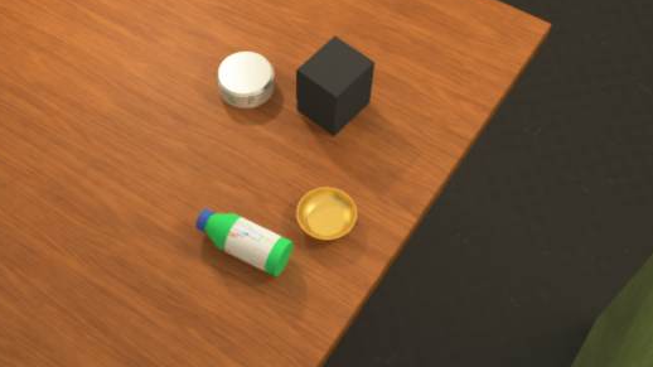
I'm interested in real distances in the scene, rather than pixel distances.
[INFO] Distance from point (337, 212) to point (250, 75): 25.0 centimeters
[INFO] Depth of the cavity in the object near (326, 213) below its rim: 1.8 centimeters
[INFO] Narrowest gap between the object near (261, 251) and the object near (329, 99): 19.2 centimeters
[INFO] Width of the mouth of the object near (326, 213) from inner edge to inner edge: 7.7 centimeters
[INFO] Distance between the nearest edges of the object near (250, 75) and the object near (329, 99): 4.5 centimeters
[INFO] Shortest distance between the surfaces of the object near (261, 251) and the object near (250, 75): 19.0 centimeters
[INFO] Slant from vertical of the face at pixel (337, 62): 90 degrees
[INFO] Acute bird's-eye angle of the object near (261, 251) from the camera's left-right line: 28 degrees
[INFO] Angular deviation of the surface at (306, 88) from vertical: 0 degrees
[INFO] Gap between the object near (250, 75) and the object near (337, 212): 17.6 centimeters
